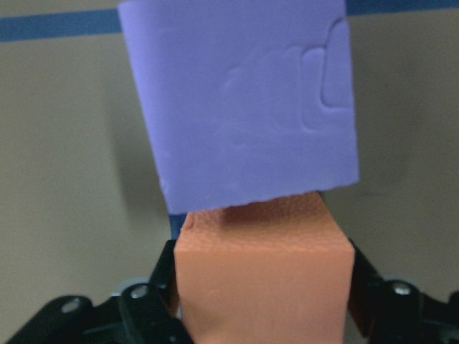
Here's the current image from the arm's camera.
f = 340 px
The orange block at column 262, row 287 sits 5.0 cm from the gripper's fingertips.
Measured sideways from the fingers, the position of the purple block at column 240, row 107 is 0.9 cm to the left.
The z-distance from the camera to the purple block at column 240, row 107 is 9.2 cm.
The TCP, moving up or down in the tool frame to center on the purple block at column 240, row 107, needs to go 6.8 cm up.
